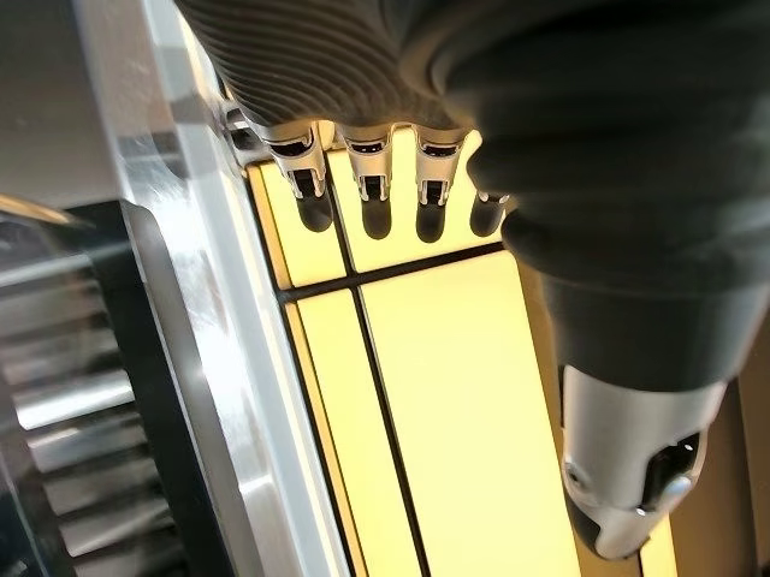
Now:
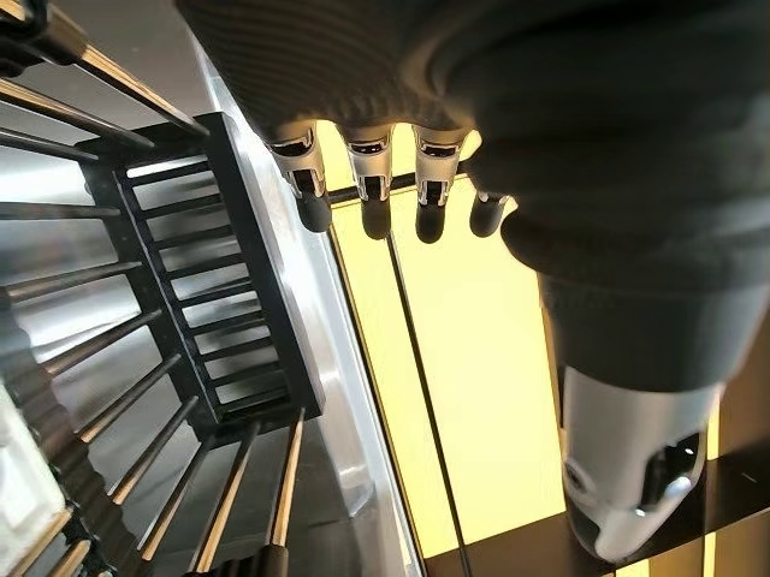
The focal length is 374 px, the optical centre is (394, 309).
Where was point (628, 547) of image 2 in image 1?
on the gripper
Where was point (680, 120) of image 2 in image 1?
on the gripper
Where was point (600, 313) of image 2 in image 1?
on the gripper
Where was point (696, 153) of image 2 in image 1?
on the gripper
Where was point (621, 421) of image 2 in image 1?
on the gripper
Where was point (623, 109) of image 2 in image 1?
on the gripper
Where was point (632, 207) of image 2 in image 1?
on the gripper
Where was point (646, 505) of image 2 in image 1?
on the gripper
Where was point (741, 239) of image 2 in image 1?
on the gripper
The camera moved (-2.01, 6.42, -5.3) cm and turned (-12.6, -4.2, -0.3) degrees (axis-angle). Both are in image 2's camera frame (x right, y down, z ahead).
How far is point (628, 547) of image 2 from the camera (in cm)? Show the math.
Same point in image 1: it moves with the camera, so can't triangulate
Estimated depth ≈ 6.7 cm
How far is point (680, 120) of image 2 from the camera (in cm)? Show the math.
Same point in image 1: it moves with the camera, so can't triangulate
Estimated depth ≈ 4.1 cm
